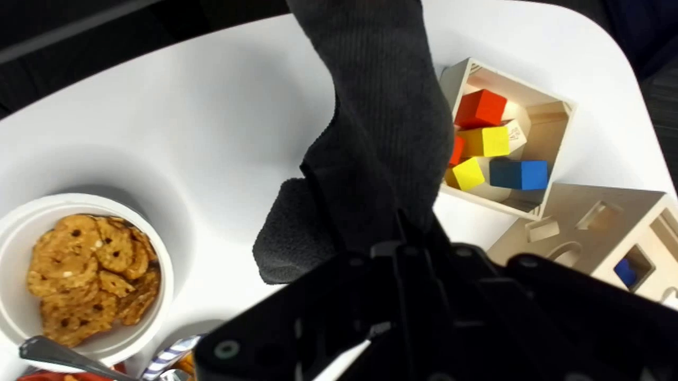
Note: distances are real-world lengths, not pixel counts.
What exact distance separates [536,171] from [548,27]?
0.186m

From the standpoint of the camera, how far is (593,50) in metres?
0.472

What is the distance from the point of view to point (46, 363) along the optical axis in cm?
31.0

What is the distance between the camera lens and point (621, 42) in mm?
1278

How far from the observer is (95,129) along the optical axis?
14.92 inches

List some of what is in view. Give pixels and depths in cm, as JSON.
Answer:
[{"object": "bowl", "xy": [166, 264], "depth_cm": 34.3}, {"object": "towel", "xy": [382, 121], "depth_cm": 14.6}, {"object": "metal handle", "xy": [69, 361], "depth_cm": 31.9}]

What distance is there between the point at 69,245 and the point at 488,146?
1.339 ft

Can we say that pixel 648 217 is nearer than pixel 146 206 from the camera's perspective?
Yes

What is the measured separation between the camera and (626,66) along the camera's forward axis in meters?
0.484

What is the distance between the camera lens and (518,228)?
459 millimetres

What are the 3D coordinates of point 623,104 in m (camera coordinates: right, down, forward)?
(0.355, -0.110, 0.489)

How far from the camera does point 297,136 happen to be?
16.42 inches

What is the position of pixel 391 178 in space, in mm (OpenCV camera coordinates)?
(20, -5, 150)

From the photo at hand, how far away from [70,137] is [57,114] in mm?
24

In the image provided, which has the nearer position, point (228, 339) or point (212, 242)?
point (228, 339)

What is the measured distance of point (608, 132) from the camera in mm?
489

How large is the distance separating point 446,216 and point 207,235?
0.270m

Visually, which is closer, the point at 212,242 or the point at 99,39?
the point at 212,242
